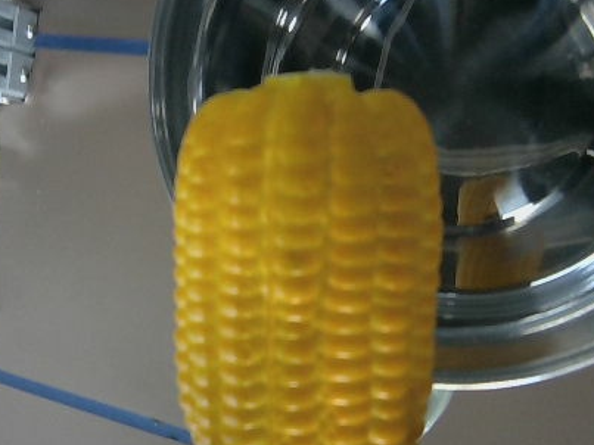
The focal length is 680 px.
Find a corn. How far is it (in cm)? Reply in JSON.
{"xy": [307, 195], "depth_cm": 10.6}
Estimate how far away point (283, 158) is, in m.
0.11
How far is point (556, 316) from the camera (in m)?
0.24
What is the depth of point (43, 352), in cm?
48.7
